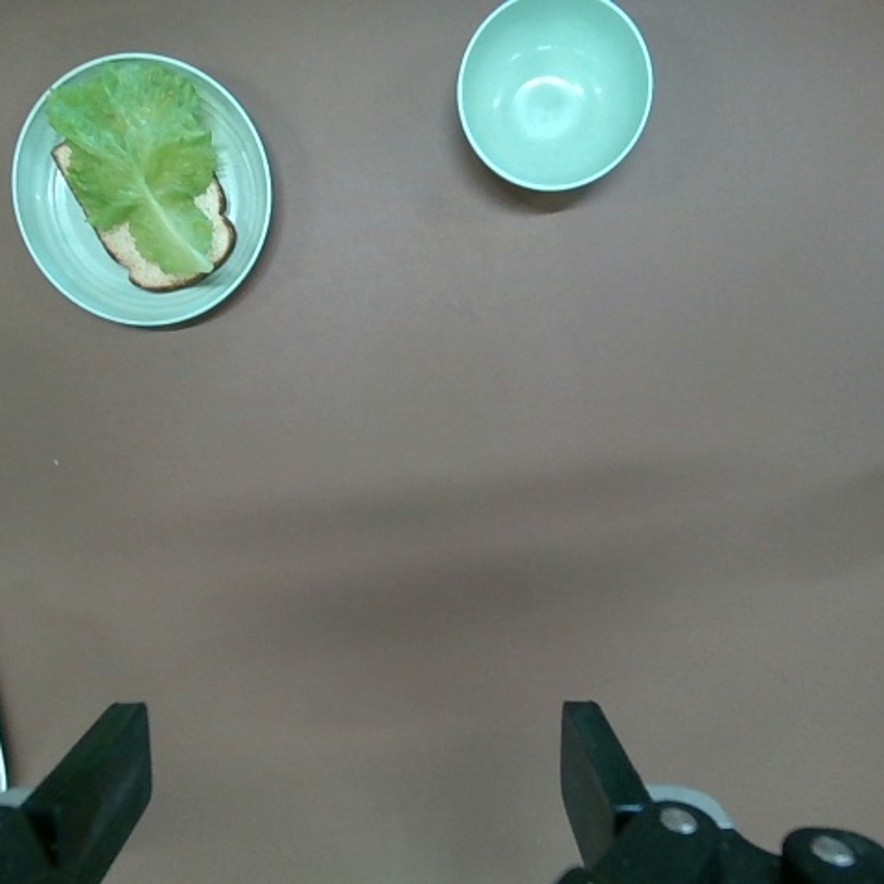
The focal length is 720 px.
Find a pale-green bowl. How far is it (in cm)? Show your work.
Pixel: (557, 72)
Edge pixels: (457, 95), (651, 95)
Size in pixels = 651 − 457 = 194 px
True size ≈ 13.5 cm
Distance = focal length × true size / size in pixels = 720 × 13.5 / 194 = 50.1 cm
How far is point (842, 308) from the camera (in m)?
0.561
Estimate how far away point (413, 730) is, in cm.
62.8
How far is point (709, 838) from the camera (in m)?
0.100
